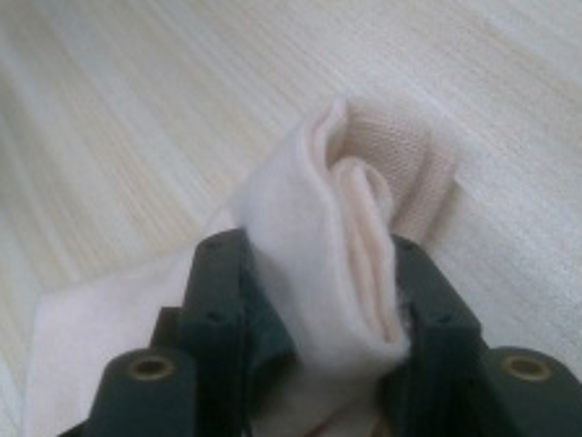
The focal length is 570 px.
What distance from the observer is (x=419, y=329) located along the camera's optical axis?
7.1 cm

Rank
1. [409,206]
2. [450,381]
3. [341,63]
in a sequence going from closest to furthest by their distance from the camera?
[450,381], [409,206], [341,63]

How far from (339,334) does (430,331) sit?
13mm

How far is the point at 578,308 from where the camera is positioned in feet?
0.347

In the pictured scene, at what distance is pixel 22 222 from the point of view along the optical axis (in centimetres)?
15.3

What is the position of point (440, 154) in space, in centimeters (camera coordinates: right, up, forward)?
(2.9, 1.3, 11.5)

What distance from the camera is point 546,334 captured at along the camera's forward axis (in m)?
0.106

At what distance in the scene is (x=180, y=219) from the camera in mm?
138

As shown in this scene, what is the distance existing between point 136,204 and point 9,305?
4.4 centimetres

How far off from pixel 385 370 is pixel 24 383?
0.310ft

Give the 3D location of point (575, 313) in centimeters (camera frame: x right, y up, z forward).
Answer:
(5.2, -1.7, 10.6)

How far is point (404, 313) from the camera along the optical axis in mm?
77

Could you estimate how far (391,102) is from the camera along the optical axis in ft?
0.431

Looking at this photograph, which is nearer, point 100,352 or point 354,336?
point 354,336

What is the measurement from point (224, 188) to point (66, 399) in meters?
0.060

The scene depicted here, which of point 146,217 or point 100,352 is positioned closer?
point 100,352

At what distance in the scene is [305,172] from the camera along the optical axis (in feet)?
0.302
